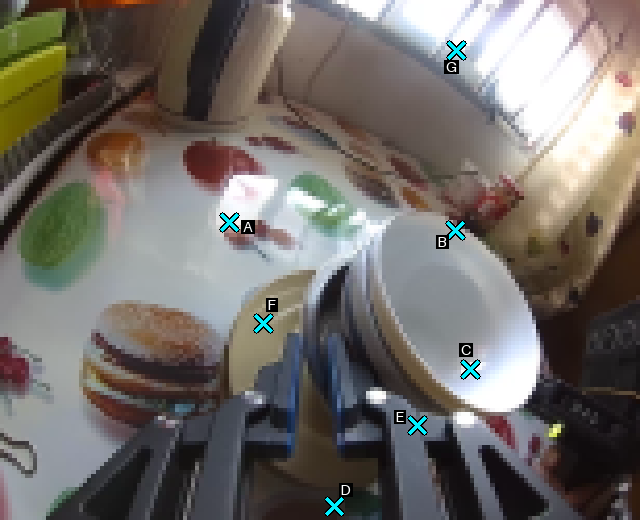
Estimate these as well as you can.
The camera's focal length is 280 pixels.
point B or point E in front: Point E.
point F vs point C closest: Point C.
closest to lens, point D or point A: Point D.
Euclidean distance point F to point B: 127 millimeters.
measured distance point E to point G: 773 millimeters.
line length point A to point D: 241 millimeters.
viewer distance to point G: 494 millimeters.
